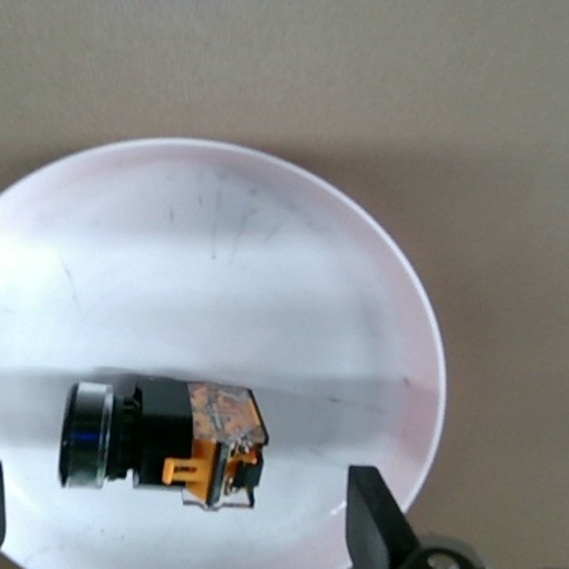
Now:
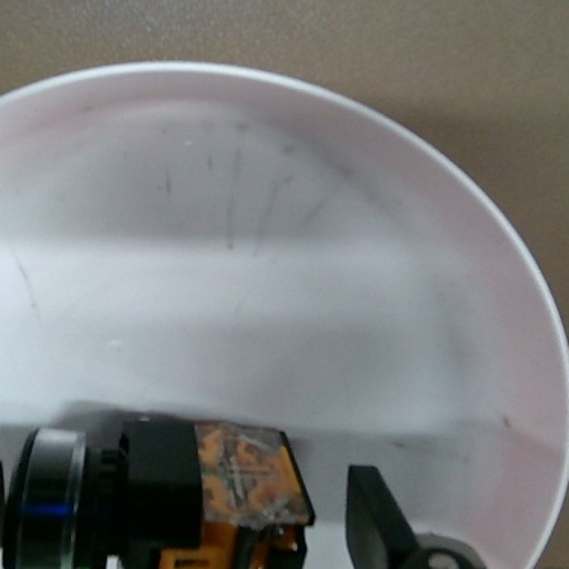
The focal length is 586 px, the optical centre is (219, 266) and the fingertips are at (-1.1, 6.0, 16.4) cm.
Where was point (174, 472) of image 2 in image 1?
[174, 410]
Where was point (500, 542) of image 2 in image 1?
[403, 465]
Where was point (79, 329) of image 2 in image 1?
[106, 314]
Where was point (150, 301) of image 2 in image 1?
[157, 294]
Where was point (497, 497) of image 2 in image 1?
[401, 434]
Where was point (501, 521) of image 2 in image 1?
[404, 450]
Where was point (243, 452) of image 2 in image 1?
[221, 401]
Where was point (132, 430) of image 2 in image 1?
[143, 386]
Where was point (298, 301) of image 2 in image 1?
[260, 295]
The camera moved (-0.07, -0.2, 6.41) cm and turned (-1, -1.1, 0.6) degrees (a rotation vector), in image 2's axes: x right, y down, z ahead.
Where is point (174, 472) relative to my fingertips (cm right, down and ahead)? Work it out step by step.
Match in image 1: (174, 410)
Lens distortion: small
Corrected for the turn = (174, 410) rotated by (1, 1.1, -0.6) degrees = (187, 399)
Shift in y = 399 - 472 = -73 px
Pixels from centre = 399 - 266 = 133 px
Depth = (focal length * move down - pixels from centre * move ahead) / shift = (586 * (-0.2) - 133 * 6.41) / (-73) = (-117.2 - 852.53) / (-73) = -969.73 / (-73) = 13.3 cm
Right of the camera = (x - centre x) * depth / focal length = (174 - 219) * 13.3 / 586 = -1.0 cm
Down from the camera = (y - centre y) * depth / focal length = (472 - 266) * 13.3 / 586 = 4.7 cm
From the fingertips = (right, down, depth) - fingertips = (-1.0, 4.7, 13.3) - (-1.1, 6.0, 16.4) = (0.1, -1.3, -3.1) cm
Is that point where the fingertips would close? maybe
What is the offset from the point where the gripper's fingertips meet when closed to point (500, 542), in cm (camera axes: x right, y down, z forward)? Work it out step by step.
Match in image 1: (403, 465)
Lens distortion: small
Corrected for the turn = (403, 465) rotated by (1, 1.1, -0.6) degrees = (416, 453)
Shift in y = 453 - 542 = -89 px
Pixels from centre = 453 - 266 = 187 px
Depth = (focal length * move down - pixels from centre * move ahead) / shift = (586 * (-0.2) - 187 * 6.41) / (-89) = (-117.2 - 1198.67) / (-89) = -1315.87 / (-89) = 14.8 cm
Right of the camera ≈ 7.2 cm
Down from the camera ≈ 7.1 cm
From the fingertips = (right, down, depth) - fingertips = (7.2, 7.1, 14.8) - (-1.1, 6.0, 16.4) = (8.3, 1.1, -1.6) cm
Is that point where the fingertips would close? no
